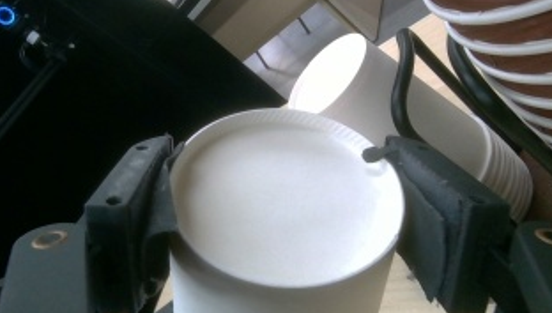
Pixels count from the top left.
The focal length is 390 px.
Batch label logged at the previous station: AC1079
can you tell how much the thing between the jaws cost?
No, the photo doesn't show what it cost.

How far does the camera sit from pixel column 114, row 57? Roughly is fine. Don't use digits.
one hundred thirty-four centimetres

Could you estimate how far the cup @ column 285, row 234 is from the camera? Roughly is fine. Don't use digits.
eight centimetres

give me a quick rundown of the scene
Two dark gripper jaws are on either side of an upside-down white paper cup in the foreground. Behind it, a stack of white cups lies on its side on a light wood-coloured surface, with a black cable or loop next to it. The left side is mostly black, with a small blue glowing ring in the top corner.

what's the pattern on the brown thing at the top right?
It has white horizontal bands or ridges running across the brown.

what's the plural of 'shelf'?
shelves

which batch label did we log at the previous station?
The batch label logged there was AC1079.

